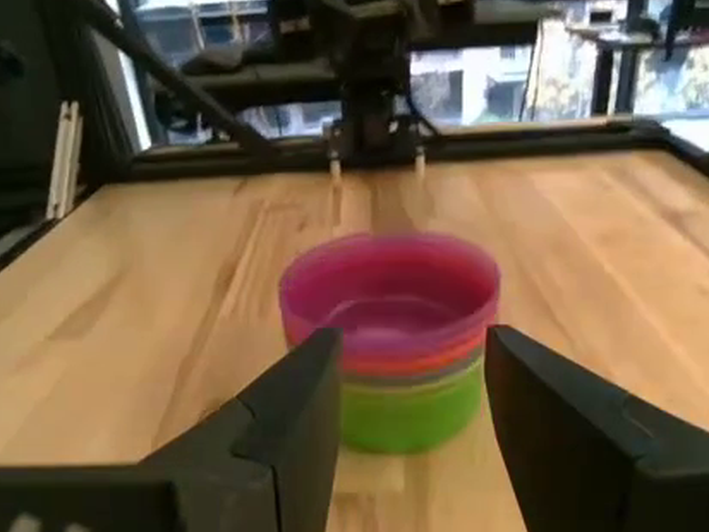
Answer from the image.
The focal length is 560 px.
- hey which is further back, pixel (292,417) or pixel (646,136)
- Pixel (646,136)
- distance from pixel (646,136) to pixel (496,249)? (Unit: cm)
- 37.7cm
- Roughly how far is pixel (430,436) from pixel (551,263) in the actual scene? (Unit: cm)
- 23.5cm
